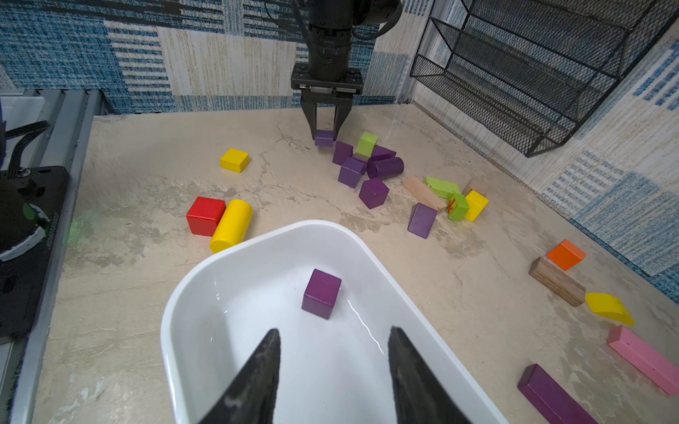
Copying the photo's arrangement of the yellow cylinder located at <232, 227> and the purple cylinder located at <387, 168> onto a shelf, which side would the yellow cylinder located at <232, 227> occupy, right or left? left
Which of the purple cylinder located at <387, 168> or the purple brick located at <321, 290> would a ball rolled straight from the camera at constant speed hit first, if aimed at each in turn? the purple brick
Viewed from the camera, which direction does the red block located at <206, 212> move if it trades places with the purple brick located at <321, 290>: left or right? right
With pixel x growing to the right, is the gripper's x-coordinate smaller or larger than the yellow cylinder located at <232, 227>'s in the camera image? larger
Which way, right or left, is the correct direction to pan the camera to centre the red block located at <206, 212>? left
